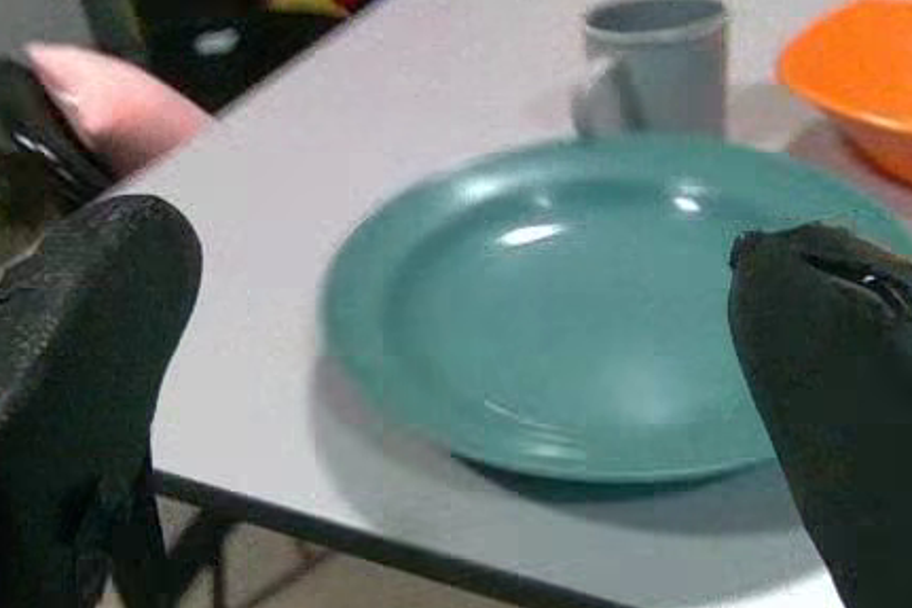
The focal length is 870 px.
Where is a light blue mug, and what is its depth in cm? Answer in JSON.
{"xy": [652, 47], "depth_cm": 42.0}
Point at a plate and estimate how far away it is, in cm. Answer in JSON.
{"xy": [525, 308], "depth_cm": 35.5}
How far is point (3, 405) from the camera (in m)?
0.061
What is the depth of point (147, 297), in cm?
8.5
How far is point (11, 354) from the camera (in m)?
0.064
